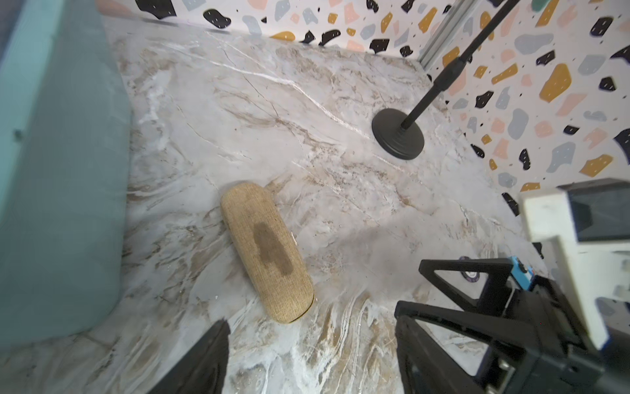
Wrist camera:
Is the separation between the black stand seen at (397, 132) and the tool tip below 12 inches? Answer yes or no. no
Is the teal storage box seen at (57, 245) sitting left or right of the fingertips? left
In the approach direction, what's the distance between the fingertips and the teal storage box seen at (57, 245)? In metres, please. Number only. 0.046
